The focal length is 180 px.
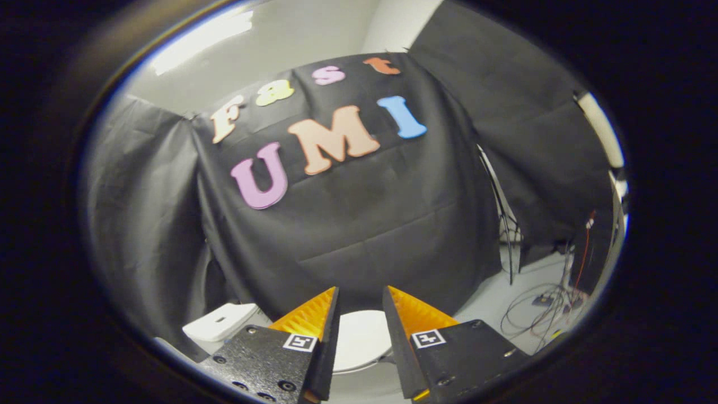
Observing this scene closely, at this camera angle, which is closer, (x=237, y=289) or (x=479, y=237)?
(x=237, y=289)

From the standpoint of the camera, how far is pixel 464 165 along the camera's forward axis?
32.70 inches

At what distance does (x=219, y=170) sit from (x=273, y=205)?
0.482 m

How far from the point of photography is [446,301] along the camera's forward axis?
2.323 ft

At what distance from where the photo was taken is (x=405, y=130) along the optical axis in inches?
32.46

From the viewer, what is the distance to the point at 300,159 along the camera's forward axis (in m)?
0.799

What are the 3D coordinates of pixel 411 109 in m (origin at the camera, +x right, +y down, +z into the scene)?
(0.284, -0.588, 0.846)

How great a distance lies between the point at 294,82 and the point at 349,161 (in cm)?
79.0

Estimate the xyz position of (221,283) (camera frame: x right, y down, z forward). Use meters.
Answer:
(-0.643, 0.426, 0.570)

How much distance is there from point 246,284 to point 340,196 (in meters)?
0.703

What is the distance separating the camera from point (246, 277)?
2.302 ft

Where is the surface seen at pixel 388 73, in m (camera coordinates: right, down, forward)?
(0.189, -0.981, 0.886)

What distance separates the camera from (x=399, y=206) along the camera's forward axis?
77.3 centimetres

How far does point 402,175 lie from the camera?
80.0 centimetres

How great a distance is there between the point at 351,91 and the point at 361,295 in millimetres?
1213

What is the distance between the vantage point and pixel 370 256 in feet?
2.413

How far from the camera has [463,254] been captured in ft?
2.464

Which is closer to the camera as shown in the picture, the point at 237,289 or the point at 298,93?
the point at 237,289

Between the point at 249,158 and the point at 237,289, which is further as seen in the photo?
the point at 249,158

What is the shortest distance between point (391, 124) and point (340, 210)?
0.547m

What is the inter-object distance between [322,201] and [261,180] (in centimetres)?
33.7
